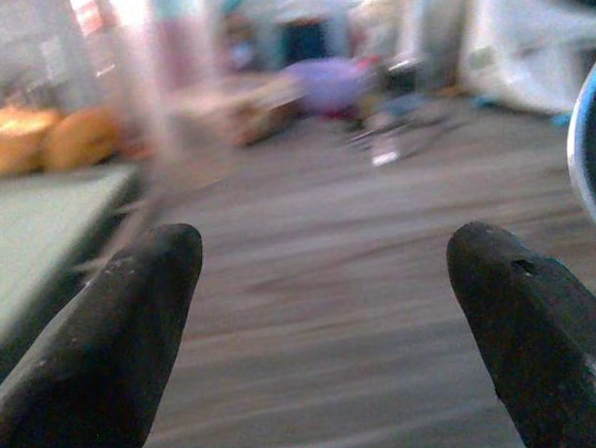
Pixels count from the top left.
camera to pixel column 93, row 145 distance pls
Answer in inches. 18.4 inches
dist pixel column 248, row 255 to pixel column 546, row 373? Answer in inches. 9.5 inches
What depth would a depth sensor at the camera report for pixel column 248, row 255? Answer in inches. 11.4 inches
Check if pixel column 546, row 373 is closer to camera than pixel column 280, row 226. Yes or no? yes
